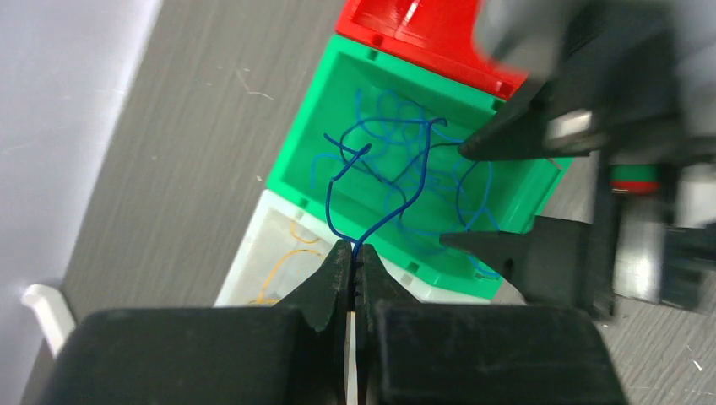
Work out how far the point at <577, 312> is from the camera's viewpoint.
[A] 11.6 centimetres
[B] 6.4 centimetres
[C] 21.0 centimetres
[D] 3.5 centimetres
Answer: [D]
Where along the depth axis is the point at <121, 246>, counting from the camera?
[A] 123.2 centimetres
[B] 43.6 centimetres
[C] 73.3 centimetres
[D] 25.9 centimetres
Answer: [B]
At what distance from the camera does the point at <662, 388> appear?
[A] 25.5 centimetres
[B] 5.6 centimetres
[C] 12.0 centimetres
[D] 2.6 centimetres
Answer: [A]
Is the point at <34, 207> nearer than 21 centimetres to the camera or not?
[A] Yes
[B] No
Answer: [B]
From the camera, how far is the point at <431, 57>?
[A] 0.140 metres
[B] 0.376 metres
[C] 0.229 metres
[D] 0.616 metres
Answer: [C]
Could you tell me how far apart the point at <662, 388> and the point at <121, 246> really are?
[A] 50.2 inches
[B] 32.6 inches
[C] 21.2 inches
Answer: [C]
